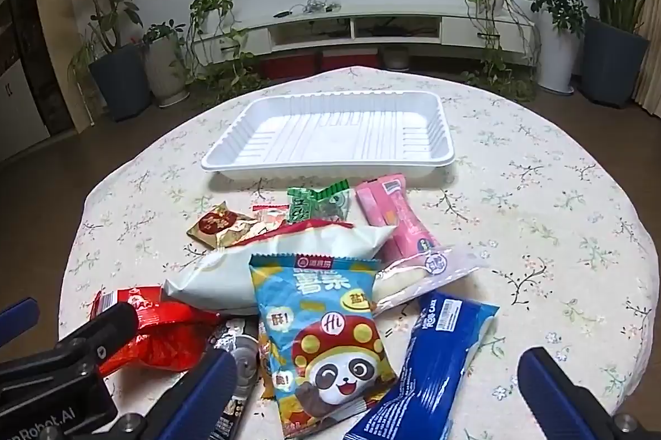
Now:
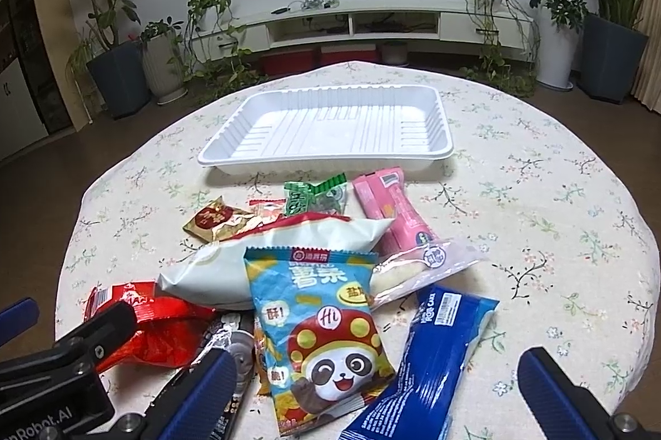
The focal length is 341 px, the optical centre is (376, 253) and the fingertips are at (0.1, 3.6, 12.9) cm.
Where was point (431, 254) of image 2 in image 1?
[433, 260]
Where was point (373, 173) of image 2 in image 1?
[376, 180]
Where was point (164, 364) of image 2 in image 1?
[168, 367]
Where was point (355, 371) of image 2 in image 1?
[358, 376]
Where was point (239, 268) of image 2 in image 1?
[245, 275]
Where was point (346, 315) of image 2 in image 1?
[349, 321]
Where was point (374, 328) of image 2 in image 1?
[376, 333]
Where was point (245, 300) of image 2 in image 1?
[250, 305]
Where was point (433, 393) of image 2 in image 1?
[433, 397]
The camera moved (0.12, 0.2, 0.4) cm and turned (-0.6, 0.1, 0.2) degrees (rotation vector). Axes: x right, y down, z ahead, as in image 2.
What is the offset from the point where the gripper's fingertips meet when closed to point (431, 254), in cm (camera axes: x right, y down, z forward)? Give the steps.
In image 1: (433, 260)
Lens distortion: small
Without the rotation = (433, 260) rotated by (0.6, -0.1, -0.2) degrees = (432, 256)
Shift in y = 256 − 254 = 2 px, too small to triangulate
Depth by eye ≈ 23.2 cm
Right of the camera = (x − centre x) × depth ÷ focal length = (431 − 376) × 23.2 ÷ 341 = 3.7 cm
Down from the camera = (y − centre y) × depth ÷ focal length = (254 − 253) × 23.2 ÷ 341 = 0.1 cm
From the fingertips = (right, down, depth) − fingertips = (3.7, 0.1, 23.2) − (0.1, 3.6, 12.9) = (3.6, -3.5, 10.3) cm
Between the fingers? no
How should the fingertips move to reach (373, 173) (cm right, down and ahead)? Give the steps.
In image 1: (376, 180)
Lens distortion: small
Without the rotation = (376, 180) rotated by (0.6, -0.1, -0.2) degrees = (375, 176)
Shift in y = 176 − 173 = 3 px, too small to triangulate
Depth by eye ≈ 30.5 cm
Right of the camera ≈ -0.2 cm
Down from the camera ≈ -7.3 cm
From the fingertips = (right, down, depth) − fingertips = (-0.2, -7.3, 30.5) − (0.1, 3.6, 12.9) = (-0.3, -10.9, 17.6) cm
Between the fingers? no
